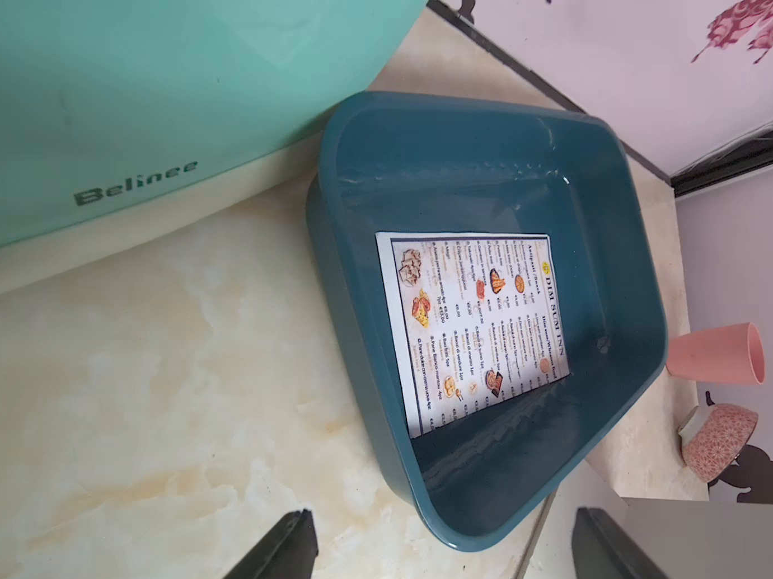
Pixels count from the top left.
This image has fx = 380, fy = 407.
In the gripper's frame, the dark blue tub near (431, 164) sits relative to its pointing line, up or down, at 59 millimetres up.
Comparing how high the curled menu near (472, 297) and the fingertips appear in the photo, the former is higher.
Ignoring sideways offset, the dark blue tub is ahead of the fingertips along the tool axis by 244 millimetres.
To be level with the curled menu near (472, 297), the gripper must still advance 230 millimetres.
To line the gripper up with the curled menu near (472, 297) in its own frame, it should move 27 millimetres to the right and 38 millimetres down.
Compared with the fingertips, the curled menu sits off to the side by 27 millimetres to the right.
